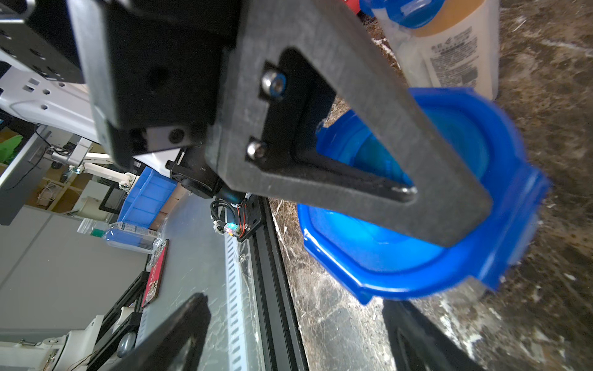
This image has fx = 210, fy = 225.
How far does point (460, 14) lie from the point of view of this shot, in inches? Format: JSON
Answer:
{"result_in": 5.4}
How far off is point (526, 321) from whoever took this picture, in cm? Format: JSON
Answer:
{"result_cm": 13.7}
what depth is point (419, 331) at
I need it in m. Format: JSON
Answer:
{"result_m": 0.069}
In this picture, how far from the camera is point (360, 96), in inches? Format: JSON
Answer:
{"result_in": 2.0}
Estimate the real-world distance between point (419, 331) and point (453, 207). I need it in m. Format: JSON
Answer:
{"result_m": 0.043}
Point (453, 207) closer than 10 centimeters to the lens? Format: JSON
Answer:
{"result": true}
